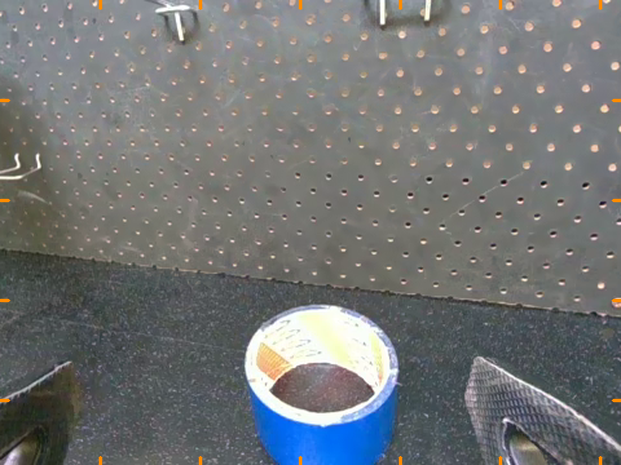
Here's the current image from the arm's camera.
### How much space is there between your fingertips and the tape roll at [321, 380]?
21.2 cm.

